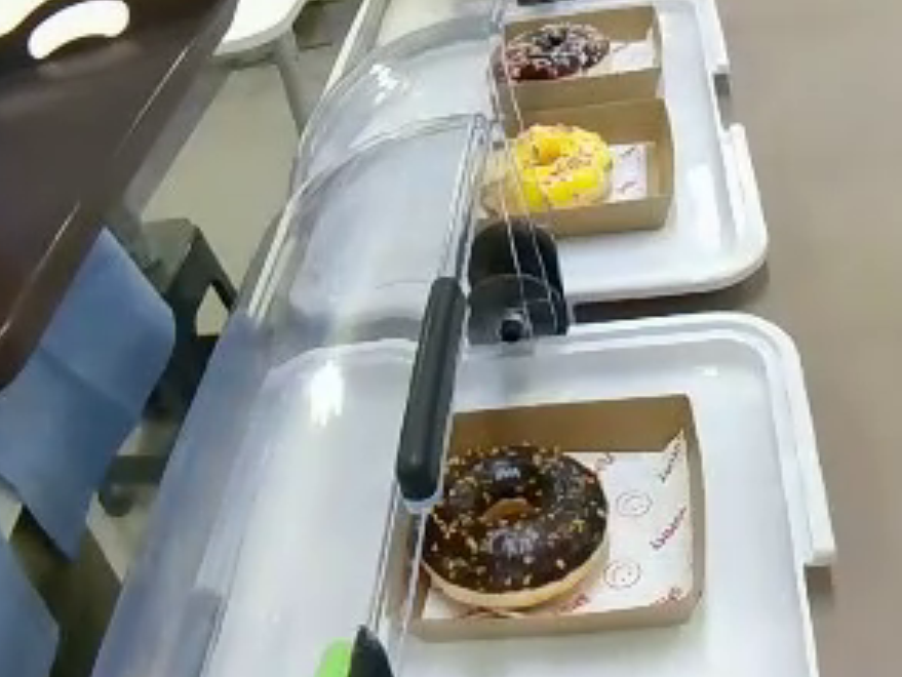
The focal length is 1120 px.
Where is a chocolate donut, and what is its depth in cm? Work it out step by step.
Pixel: (518, 515)
Endpoints: (429, 527), (604, 527)
Size in pixels = 604 - 429 = 175 px
Actual size ≈ 8.2 cm
Depth = focal length · actual size / size in pixels = 1120 · 8.2 / 175 = 52.5 cm
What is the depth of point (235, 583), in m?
0.519
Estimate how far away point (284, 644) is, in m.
0.495
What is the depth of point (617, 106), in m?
0.823
